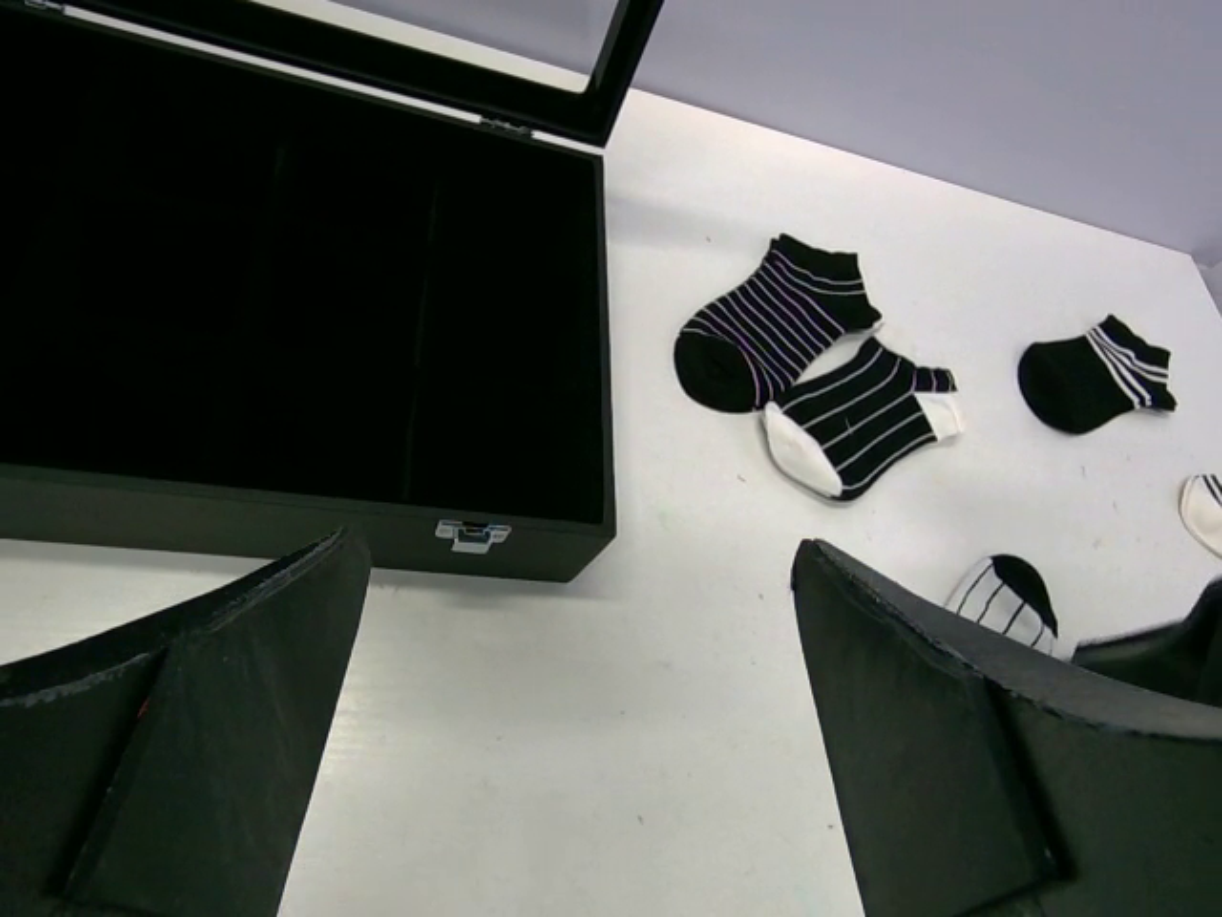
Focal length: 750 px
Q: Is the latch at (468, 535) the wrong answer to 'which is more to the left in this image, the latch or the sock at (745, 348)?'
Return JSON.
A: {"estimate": "no"}
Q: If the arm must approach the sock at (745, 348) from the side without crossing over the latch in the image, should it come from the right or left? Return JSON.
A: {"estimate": "right"}
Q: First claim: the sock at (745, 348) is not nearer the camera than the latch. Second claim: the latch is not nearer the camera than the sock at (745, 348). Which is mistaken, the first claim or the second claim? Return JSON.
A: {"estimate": "the second claim"}
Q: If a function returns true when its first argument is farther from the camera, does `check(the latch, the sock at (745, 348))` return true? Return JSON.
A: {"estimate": "no"}
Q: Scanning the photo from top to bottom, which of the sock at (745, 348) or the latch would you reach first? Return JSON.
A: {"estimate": "the sock"}
